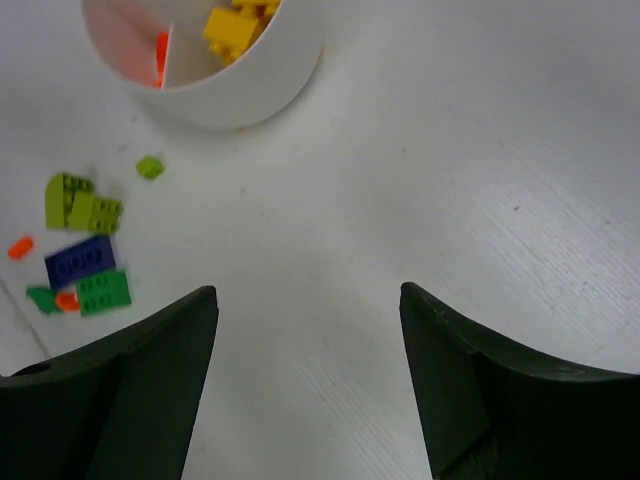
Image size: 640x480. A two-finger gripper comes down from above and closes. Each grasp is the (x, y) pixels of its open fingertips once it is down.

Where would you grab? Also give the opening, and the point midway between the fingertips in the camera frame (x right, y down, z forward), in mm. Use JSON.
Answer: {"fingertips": [[143, 153], [163, 183]], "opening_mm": 35, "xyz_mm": [-145, -63, 338]}

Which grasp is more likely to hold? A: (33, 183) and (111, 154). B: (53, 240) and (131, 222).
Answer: B

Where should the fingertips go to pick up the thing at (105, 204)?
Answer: [[44, 248], [124, 219]]

